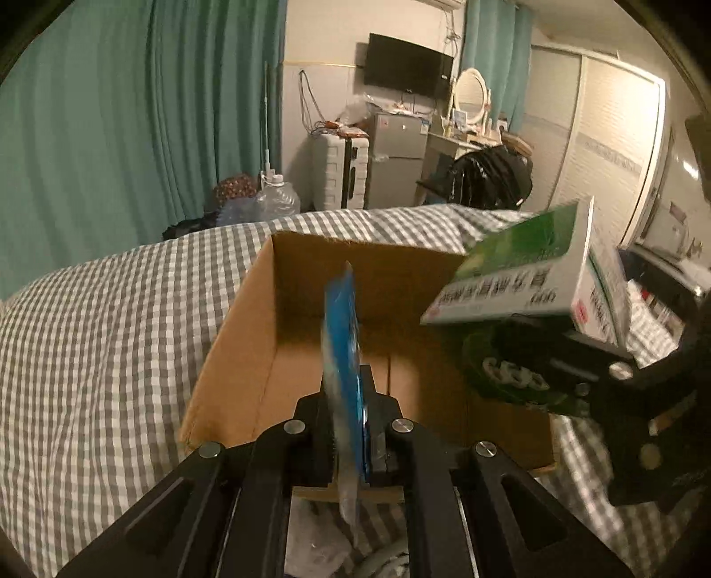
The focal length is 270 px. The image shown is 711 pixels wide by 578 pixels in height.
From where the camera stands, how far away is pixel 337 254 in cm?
22.9

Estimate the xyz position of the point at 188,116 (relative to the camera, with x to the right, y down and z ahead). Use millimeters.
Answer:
(-1050, -1254, 1283)

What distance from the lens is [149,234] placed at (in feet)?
4.186

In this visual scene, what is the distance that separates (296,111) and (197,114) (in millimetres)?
695

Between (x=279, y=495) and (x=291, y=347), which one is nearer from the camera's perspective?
(x=279, y=495)

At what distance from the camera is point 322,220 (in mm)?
411

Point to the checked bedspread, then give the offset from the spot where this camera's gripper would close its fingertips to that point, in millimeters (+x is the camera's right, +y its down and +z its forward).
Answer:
(111,338), offset (-289, 8, 114)

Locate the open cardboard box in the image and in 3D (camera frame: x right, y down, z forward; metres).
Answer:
(249,338), at (-0.072, 0.026, 0.195)

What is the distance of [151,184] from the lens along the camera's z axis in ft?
4.236

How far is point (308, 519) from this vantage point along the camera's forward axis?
0.550 feet

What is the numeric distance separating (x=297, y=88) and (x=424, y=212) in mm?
1633

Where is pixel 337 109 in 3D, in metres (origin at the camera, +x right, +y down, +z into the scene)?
(-0.054, -1.324, 1.526)

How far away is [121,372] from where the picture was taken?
219mm

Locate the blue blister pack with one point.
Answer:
[342,338]

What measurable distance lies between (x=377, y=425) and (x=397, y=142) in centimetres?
174.7

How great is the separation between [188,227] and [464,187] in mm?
1725

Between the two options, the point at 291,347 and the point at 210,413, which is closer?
the point at 210,413

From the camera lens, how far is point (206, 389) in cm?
13.3

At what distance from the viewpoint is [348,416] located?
2.96 inches
